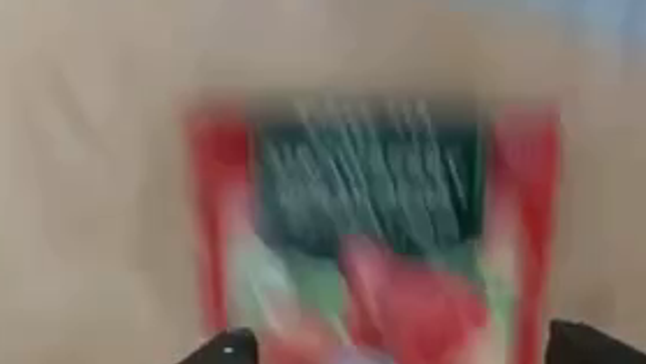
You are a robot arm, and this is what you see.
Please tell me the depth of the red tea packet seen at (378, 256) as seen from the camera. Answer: 13 cm
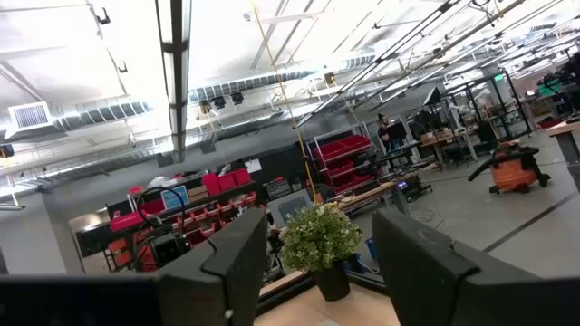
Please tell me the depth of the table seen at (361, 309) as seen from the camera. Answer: 58 cm
